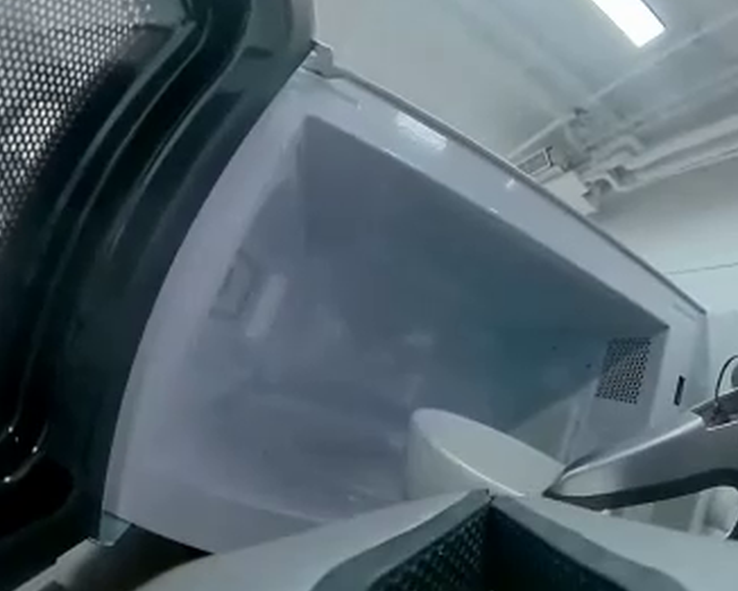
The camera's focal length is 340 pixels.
Which is the closer of the two, the spot at pixel column 653, row 148 or the spot at pixel column 612, row 243? Use a full sentence.
The spot at pixel column 653, row 148 and the spot at pixel column 612, row 243 differ in depth, and the closer of them is the spot at pixel column 612, row 243.

The spot at pixel column 288, row 139 or the spot at pixel column 521, row 55: which one is farther away from the camera? Use a full sentence.
Ranking the spot at pixel column 288, row 139 and the spot at pixel column 521, row 55 by depth, the farther comes out as the spot at pixel column 521, row 55.

Tell me the distance between the spot at pixel column 678, row 313 and the spot at pixel column 653, row 148. Use a full sentence.
A straight line from the spot at pixel column 678, row 313 to the spot at pixel column 653, row 148 would be 265.3 cm long.

Check whether the distance from the camera to the spot at pixel column 259, row 338 is below 62 cm. Yes or no?
Yes.

Report the point-to-point distance between the spot at pixel column 259, row 338 and the spot at pixel column 535, row 132. Use a full sentence.
As the crow flies, the spot at pixel column 259, row 338 to the spot at pixel column 535, row 132 is 345.1 cm.

how far away is the spot at pixel column 535, row 132 from the camera in this shot
Use a full sentence.
From where the picture was taken, the spot at pixel column 535, row 132 is about 291.8 cm away.

